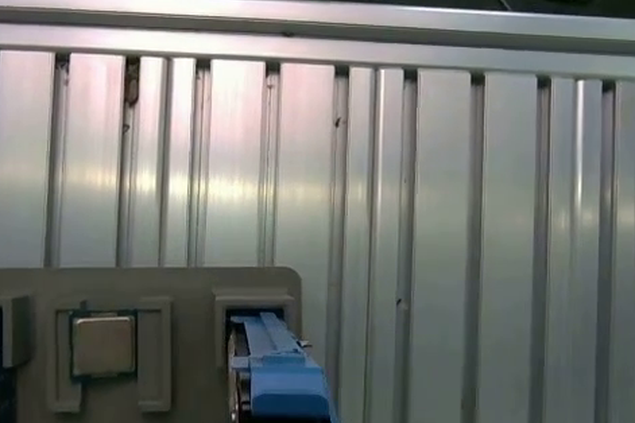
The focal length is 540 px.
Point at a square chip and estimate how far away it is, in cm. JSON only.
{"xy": [99, 345], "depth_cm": 28.0}
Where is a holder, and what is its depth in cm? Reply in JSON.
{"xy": [155, 365], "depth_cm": 28.3}
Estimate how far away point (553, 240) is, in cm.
30.7
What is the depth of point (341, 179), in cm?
30.8
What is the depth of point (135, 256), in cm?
29.8
